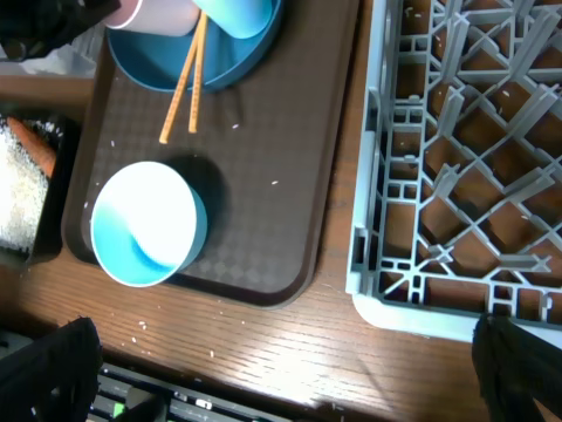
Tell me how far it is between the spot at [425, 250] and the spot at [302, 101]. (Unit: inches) 7.2 in
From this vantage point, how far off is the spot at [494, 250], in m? 0.298 m
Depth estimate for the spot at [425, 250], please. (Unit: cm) 32.0 cm
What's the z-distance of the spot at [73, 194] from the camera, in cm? 43.7 cm
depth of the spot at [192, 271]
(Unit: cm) 39.1 cm
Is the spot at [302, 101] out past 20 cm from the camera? yes
